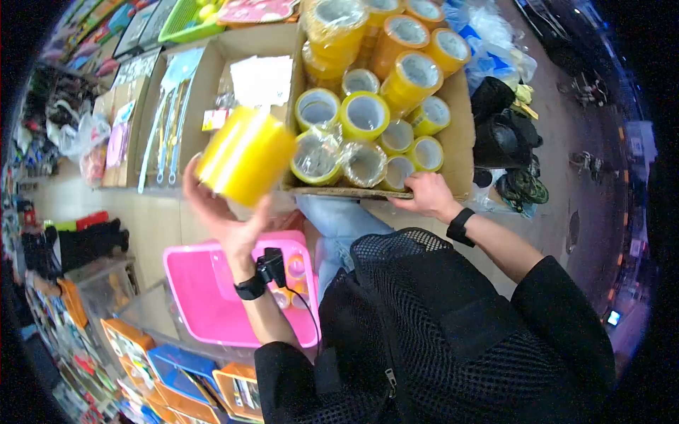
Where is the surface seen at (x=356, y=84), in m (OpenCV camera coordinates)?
(0.068, -0.328, 0.495)

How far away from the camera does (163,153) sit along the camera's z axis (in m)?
0.477

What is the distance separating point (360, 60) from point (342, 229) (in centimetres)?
47.5

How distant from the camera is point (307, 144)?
35.7 cm

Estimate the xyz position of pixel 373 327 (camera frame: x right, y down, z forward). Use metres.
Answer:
(0.062, 0.167, 0.280)

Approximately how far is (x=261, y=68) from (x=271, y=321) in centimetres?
63.6

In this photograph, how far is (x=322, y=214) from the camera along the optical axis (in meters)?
0.604

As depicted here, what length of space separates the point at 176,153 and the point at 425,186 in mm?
605

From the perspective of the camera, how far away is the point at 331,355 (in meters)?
0.303

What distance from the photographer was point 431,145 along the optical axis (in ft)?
1.706

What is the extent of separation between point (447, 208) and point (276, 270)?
12.47 inches

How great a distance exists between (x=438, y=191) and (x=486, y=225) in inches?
4.45

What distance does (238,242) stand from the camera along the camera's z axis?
0.820 feet

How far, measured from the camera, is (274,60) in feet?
1.672

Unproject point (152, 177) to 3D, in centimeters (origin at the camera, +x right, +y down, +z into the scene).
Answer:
(-58.2, -11.2, 53.6)

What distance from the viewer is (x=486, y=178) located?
0.534m

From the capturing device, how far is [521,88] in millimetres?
438
